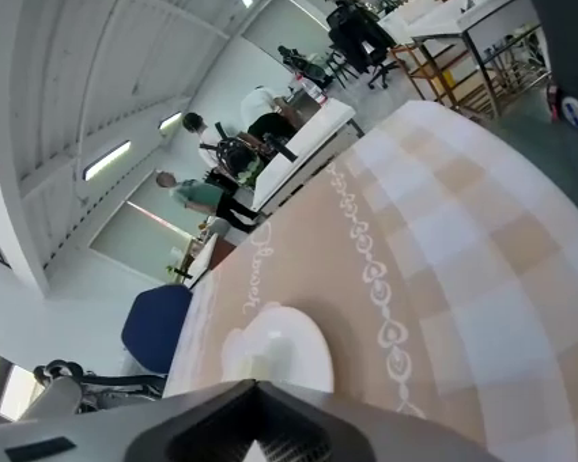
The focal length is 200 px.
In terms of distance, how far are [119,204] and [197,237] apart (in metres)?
1.945

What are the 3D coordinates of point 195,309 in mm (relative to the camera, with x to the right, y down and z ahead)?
(-224, 182, 432)

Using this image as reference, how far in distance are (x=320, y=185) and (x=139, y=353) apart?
980 mm

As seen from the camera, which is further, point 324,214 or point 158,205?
point 158,205

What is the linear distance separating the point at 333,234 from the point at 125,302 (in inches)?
152.67

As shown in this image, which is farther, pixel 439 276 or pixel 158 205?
pixel 158 205

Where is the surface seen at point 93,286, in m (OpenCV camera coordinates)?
(-3.204, 0.747, 2.401)

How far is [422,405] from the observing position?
72 mm

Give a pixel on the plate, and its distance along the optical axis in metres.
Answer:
[289,345], 0.164 metres

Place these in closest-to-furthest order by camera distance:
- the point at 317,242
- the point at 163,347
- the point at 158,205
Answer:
the point at 317,242 < the point at 163,347 < the point at 158,205

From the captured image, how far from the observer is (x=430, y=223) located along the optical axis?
0.133 meters

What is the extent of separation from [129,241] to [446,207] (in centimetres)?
461.9

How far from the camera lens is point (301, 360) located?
0.146 m

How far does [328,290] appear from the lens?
0.173 meters

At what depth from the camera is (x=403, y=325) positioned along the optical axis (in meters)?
0.109

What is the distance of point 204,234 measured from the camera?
14.474 ft

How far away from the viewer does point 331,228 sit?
8.55 inches

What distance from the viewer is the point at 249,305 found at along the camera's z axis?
0.259m
